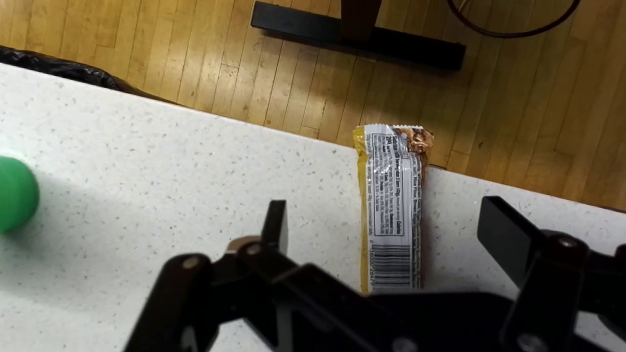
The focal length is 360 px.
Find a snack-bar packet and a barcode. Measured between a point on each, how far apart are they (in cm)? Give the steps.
Snack-bar packet: at (392, 147), depth ~ 24.1 cm
Barcode: at (390, 255), depth ~ 23.5 cm
Offset across the image ~ 7.2 cm
Depth offset = 24.1 - 23.5 = 0.6 cm
Distance = sqrt(offset across the image**2 + depth offset**2) = sqrt(7.2**2 + 0.6**2) = 7.2 cm
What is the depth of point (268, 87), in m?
1.118
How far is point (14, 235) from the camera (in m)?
0.282
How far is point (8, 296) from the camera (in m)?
0.286
